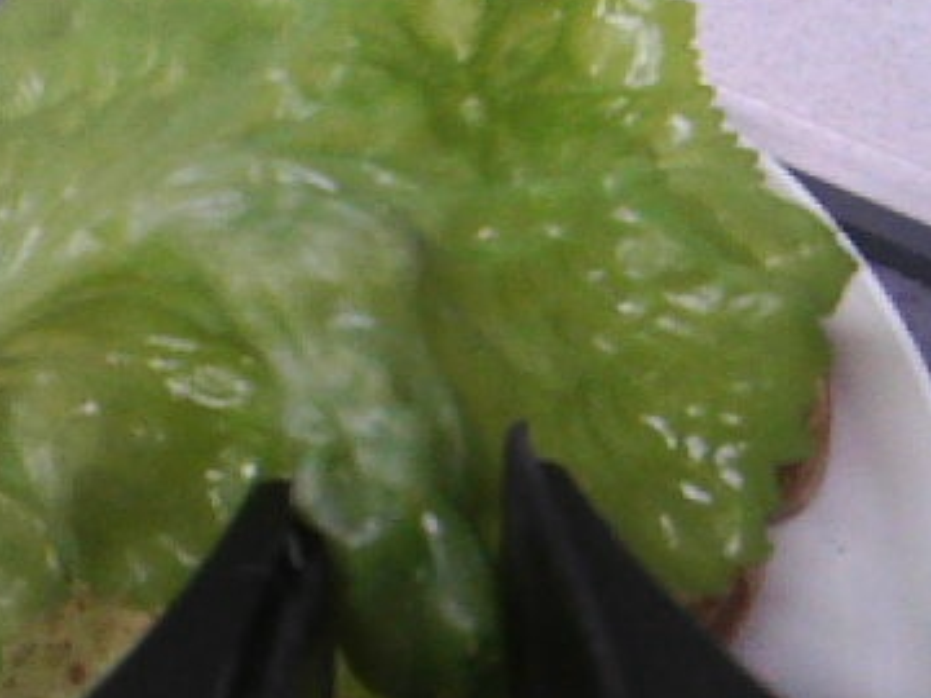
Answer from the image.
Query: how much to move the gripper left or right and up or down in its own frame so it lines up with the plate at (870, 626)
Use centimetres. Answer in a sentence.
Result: Move 5.9 cm right and 3.7 cm down.
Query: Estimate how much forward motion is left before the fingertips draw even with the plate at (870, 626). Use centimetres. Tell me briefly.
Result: 4.0 cm along the approach axis.
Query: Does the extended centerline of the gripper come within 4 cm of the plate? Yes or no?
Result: No
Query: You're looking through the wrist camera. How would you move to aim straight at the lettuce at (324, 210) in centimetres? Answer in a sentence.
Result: Shift it 0.9 cm left and 3.0 cm up.
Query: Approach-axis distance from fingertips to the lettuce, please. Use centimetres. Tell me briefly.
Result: Around 1.2 cm to go.
